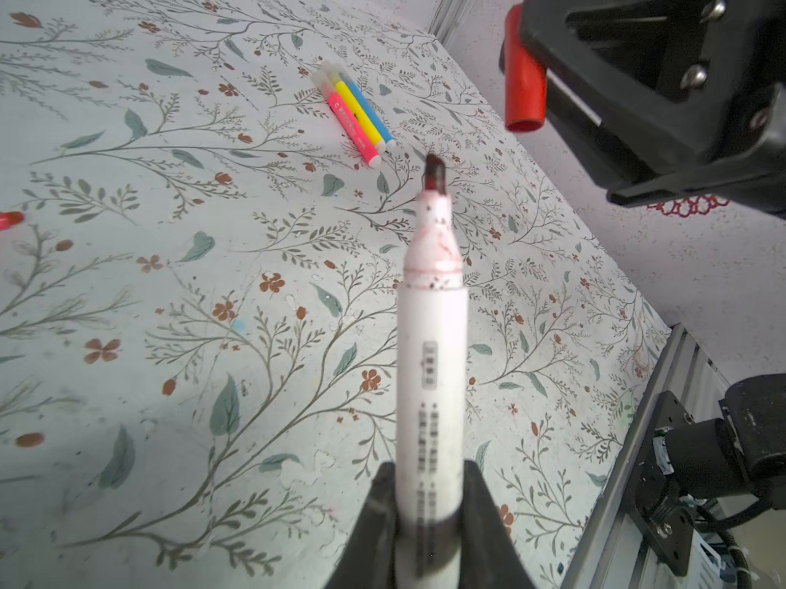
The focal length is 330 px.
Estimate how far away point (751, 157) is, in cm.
10.4
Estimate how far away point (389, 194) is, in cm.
35.5
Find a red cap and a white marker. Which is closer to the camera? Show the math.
Red cap: at (525, 74), depth ≈ 12.4 cm
White marker: at (431, 293), depth ≈ 6.3 cm
Compare the depths: 6.3 < 12.4
Answer: white marker
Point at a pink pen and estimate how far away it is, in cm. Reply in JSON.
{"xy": [329, 93], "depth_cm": 37.5}
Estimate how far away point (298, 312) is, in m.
0.24
